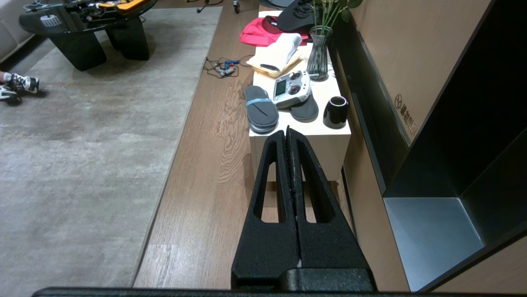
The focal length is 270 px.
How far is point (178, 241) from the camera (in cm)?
113.9
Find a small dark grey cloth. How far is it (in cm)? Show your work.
Location: (304, 110)
Endpoints: (294, 118), (316, 103)
Span in the image = √((316 − 294)² + (118 − 103)²) = 27 px
Actual span ≈ 10.6 cm
Depth = focal length × actual span / span in the image = 270 × 10.6 / 27 = 106.0 cm
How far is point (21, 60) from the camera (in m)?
2.227
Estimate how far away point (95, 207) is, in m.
1.265
